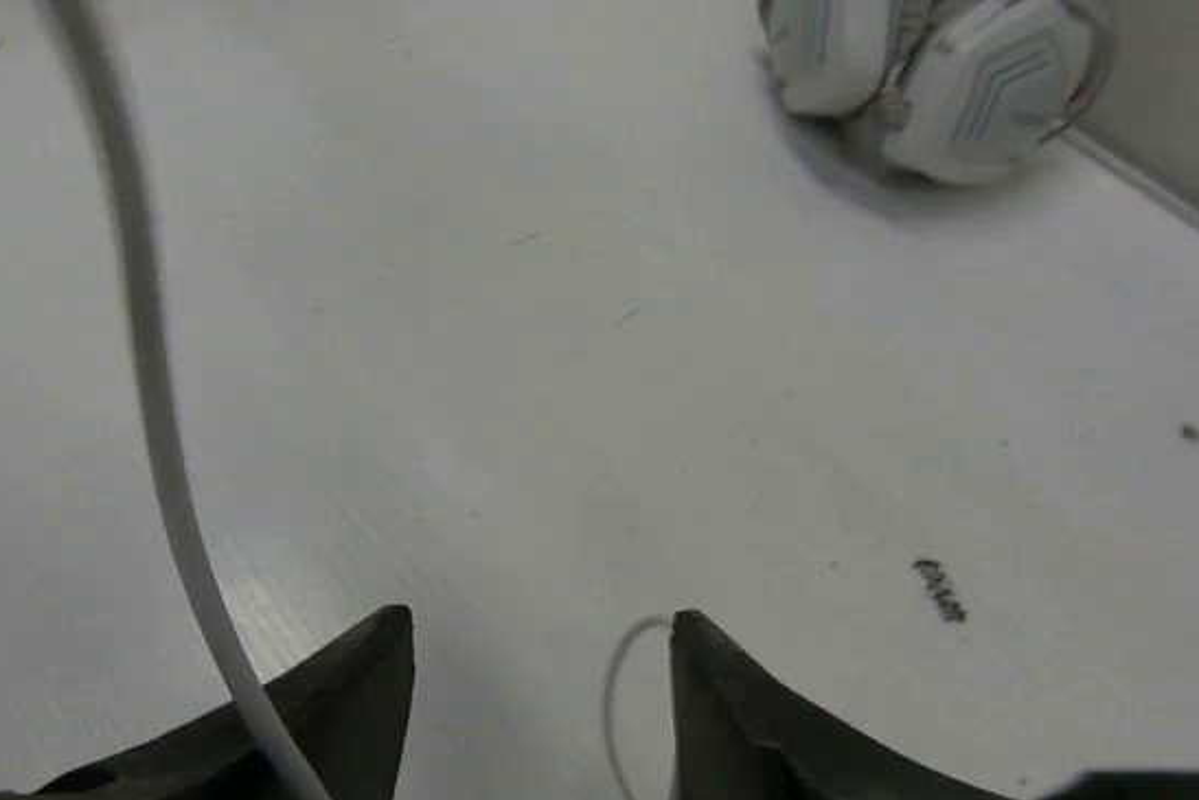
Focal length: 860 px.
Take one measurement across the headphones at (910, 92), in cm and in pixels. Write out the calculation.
Real span ~ 16.3 cm
Edge pixels: (781, 92), (1099, 92)
Apparent span = 1099 - 781 = 318 px
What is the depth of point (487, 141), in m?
0.432
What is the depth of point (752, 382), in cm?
37.1
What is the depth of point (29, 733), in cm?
26.0
